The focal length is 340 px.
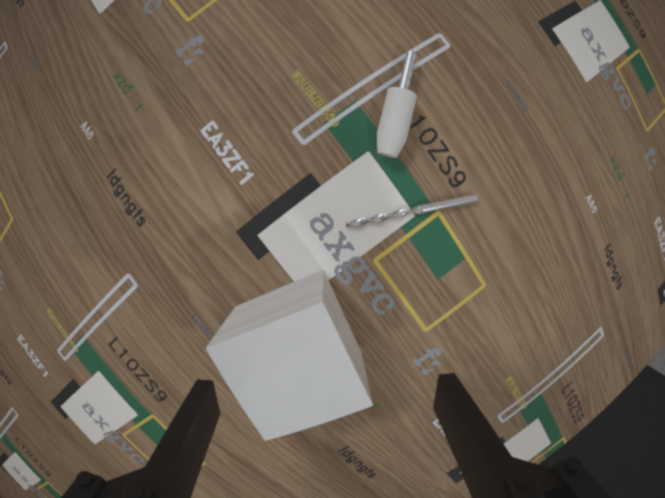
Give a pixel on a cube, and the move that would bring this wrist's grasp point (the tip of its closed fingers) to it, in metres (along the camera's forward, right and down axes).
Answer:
[292,358], offset (-0.011, -0.010, -0.019)

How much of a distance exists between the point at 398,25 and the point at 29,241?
20.1 cm

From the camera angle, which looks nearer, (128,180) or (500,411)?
(128,180)

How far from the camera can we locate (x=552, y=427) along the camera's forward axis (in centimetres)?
15.3

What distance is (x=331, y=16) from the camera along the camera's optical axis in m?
0.116

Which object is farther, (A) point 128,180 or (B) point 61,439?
(B) point 61,439

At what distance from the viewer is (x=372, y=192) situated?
0.422ft

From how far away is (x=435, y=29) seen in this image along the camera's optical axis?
0.117 metres

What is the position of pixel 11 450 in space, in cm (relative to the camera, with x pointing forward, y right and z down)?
(15.4, -25.7, 16.2)

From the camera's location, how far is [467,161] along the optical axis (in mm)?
127

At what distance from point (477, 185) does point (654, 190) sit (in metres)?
0.121

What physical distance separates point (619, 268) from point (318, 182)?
0.161m

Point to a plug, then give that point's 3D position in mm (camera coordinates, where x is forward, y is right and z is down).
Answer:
[397,112], at (113, 23, -48)

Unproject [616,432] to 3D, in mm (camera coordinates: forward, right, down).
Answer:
(355, 447, 288)

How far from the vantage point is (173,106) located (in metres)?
0.120

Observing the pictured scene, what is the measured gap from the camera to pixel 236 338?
0.316 ft

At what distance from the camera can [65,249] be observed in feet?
0.424

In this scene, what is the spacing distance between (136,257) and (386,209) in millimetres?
106
